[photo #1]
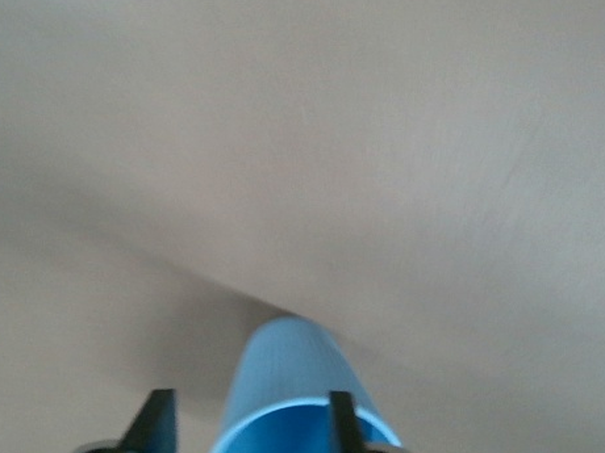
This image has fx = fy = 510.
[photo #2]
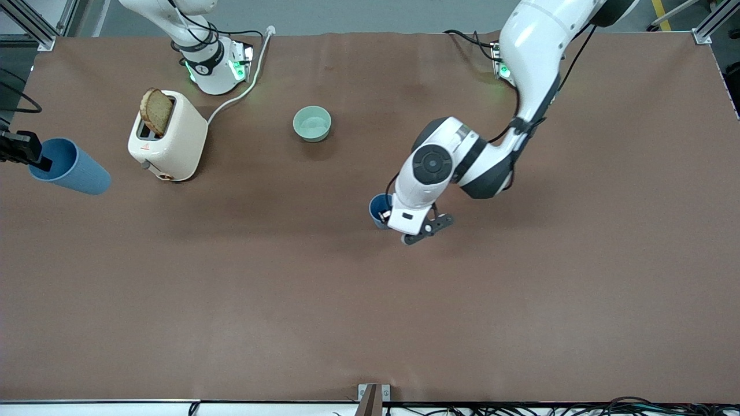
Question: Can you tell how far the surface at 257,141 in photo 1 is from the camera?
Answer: 0.268 metres.

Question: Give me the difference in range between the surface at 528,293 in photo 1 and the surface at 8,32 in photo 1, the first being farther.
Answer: 0.058 metres.

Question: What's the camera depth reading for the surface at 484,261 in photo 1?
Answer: 0.295 metres.

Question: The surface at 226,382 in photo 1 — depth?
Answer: 0.299 metres.

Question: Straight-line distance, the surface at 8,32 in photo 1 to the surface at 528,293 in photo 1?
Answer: 0.312 metres.

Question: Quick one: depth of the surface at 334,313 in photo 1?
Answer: 0.294 metres.

